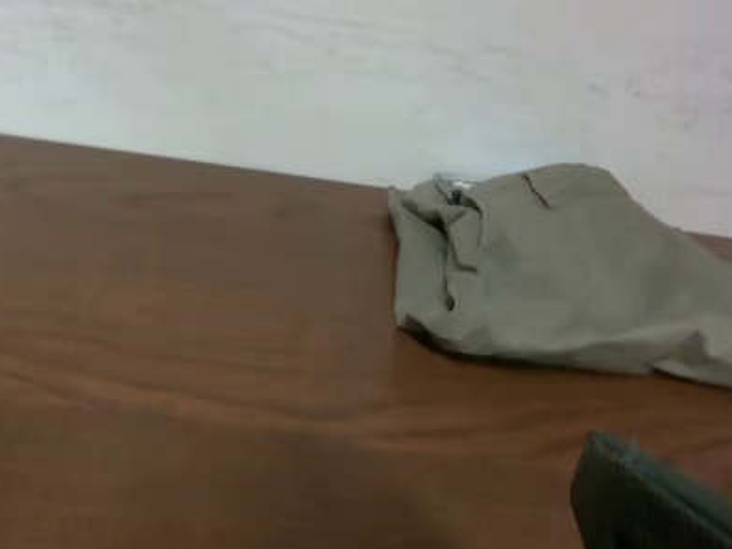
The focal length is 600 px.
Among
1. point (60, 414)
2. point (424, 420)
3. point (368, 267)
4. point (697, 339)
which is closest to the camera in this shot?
point (60, 414)

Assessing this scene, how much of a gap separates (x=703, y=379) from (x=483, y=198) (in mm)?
199

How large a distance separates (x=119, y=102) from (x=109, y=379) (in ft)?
1.114

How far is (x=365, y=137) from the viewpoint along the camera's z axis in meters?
0.590

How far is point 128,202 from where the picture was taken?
1.617 ft

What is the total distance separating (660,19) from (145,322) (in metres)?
0.502

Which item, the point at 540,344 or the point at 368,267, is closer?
the point at 540,344

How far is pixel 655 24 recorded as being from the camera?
554 millimetres

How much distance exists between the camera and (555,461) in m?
0.348

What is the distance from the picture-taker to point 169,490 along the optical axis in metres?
0.273

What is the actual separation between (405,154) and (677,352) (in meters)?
0.300

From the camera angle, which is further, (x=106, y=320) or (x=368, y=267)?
(x=368, y=267)

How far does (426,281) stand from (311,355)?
0.110 m

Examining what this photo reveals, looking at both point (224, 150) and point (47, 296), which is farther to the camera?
point (224, 150)

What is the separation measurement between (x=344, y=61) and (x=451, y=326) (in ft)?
0.968

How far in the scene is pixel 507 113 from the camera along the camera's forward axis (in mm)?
587

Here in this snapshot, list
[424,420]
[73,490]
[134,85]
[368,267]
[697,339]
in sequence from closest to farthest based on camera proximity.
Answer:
1. [73,490]
2. [424,420]
3. [697,339]
4. [368,267]
5. [134,85]

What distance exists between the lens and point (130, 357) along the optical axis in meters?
0.339

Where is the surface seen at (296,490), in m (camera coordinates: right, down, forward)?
(-0.034, 0.105, 0.291)

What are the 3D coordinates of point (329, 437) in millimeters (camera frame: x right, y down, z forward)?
(-20, 87, 325)

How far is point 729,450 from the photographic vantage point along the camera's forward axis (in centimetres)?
38.8

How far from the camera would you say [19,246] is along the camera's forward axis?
405 mm

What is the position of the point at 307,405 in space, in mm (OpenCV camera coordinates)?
(-34, 74, 341)
